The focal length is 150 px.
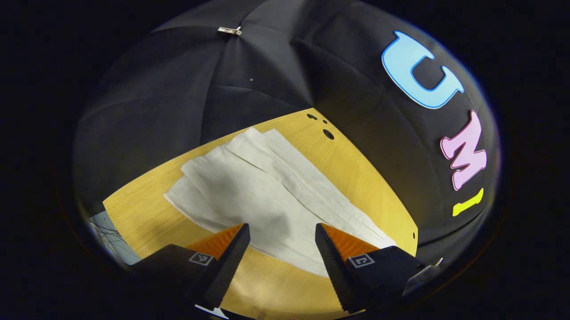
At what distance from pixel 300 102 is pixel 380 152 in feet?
1.507

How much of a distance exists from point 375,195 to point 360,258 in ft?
1.536

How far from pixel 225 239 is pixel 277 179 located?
158mm

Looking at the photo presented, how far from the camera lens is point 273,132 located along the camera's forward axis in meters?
0.317

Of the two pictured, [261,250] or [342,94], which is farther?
[342,94]

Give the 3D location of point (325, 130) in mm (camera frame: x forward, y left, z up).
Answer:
(529, -159, 145)

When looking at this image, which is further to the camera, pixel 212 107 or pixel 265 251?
pixel 212 107

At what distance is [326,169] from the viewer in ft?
1.177

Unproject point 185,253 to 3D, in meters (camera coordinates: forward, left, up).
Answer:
(0.056, 0.064, -0.067)

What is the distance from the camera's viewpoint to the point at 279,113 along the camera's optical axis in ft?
2.169

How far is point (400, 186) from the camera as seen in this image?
51.7cm

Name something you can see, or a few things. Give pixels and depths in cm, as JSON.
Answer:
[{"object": "wooden table", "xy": [356, 168], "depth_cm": 46.5}]

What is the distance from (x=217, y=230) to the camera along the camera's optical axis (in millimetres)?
146

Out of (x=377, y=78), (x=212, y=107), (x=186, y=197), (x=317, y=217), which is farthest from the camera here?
(x=212, y=107)

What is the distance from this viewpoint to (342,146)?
0.515 metres

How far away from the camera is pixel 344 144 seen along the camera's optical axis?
543 mm

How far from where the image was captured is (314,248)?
19.2 centimetres

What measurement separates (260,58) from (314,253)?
731 mm
